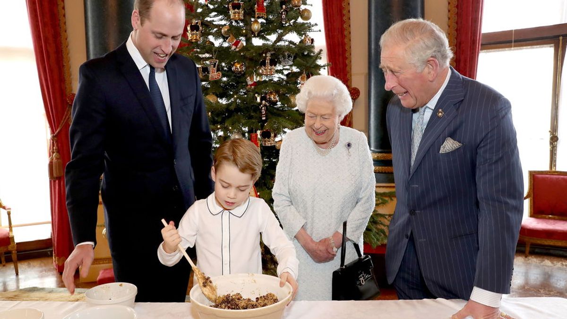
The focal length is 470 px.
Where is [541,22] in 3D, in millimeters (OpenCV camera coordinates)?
(3082, -1630, 5578)

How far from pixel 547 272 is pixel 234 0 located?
4.19 metres

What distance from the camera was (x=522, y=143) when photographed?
19.2ft

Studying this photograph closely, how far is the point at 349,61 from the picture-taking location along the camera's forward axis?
5.80m

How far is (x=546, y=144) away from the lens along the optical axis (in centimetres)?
573

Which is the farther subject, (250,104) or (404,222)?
(250,104)

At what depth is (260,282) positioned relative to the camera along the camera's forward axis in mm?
1413

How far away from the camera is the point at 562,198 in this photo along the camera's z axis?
5.25 m

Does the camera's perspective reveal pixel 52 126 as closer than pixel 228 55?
No

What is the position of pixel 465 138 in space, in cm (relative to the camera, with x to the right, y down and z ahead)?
(62, -7, 160)

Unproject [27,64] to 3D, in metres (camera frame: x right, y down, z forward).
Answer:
(-3.02, -1.12, 5.52)

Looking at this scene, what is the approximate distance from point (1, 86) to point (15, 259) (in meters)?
1.99

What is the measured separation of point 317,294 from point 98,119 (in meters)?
1.34

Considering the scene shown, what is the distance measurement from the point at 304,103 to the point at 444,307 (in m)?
1.13

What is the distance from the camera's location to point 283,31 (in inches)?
138

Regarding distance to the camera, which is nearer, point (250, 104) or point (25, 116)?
point (250, 104)

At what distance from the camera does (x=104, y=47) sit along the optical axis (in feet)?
15.0

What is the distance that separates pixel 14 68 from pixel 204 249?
15.9 ft

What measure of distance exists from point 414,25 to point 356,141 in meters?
0.80

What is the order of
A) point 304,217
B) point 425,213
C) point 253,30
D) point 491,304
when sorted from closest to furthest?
point 491,304, point 425,213, point 304,217, point 253,30

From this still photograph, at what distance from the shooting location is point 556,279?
185 inches

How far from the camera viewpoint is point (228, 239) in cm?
176

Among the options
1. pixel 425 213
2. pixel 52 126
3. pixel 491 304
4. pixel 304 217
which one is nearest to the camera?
pixel 491 304
